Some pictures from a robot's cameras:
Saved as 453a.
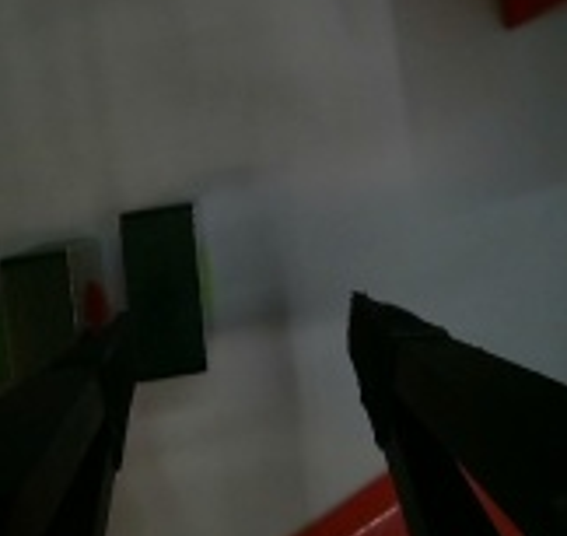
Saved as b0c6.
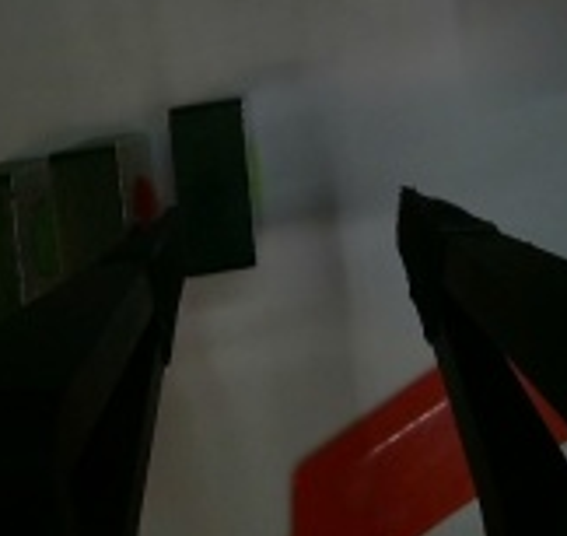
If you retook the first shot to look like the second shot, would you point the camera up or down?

down

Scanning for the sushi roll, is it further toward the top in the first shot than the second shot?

no

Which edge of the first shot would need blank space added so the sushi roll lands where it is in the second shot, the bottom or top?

bottom

